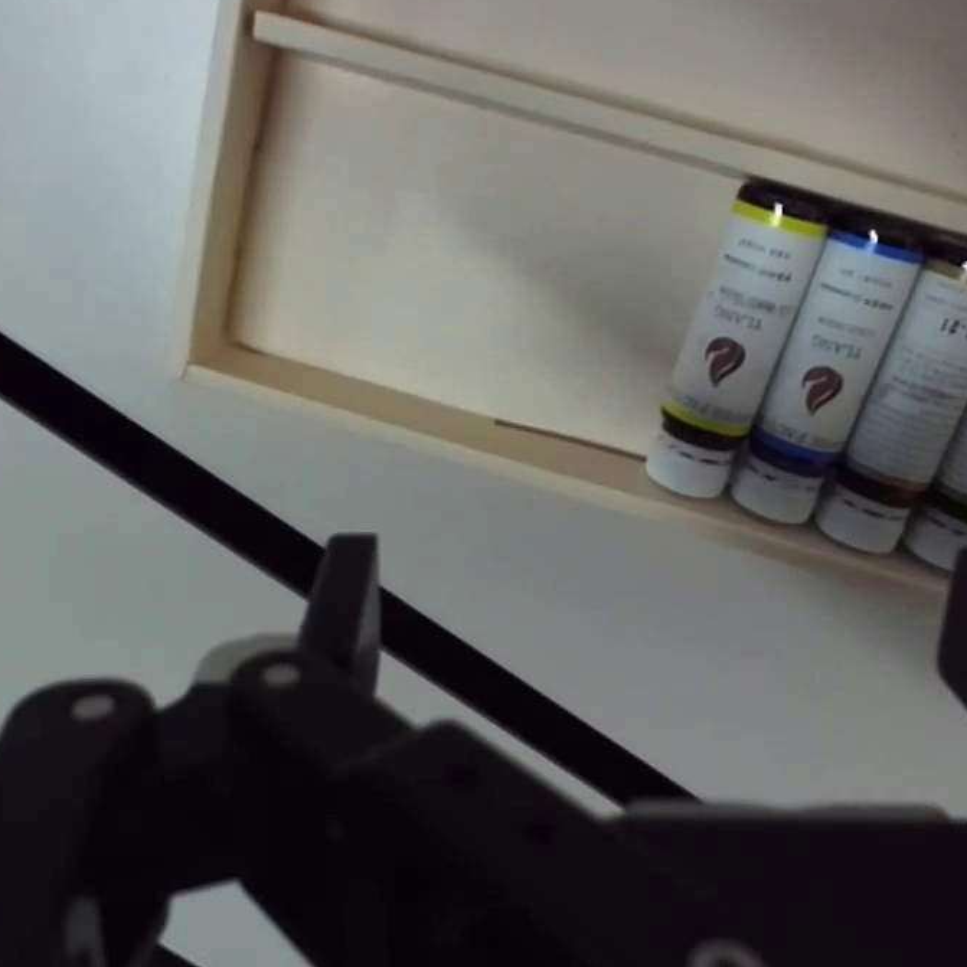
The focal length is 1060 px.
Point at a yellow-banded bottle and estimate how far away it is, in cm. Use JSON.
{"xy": [740, 324], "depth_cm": 26.1}
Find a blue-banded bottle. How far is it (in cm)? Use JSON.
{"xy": [827, 345], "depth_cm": 26.1}
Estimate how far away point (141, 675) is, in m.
0.35
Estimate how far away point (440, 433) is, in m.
0.29
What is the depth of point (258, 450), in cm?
31.6
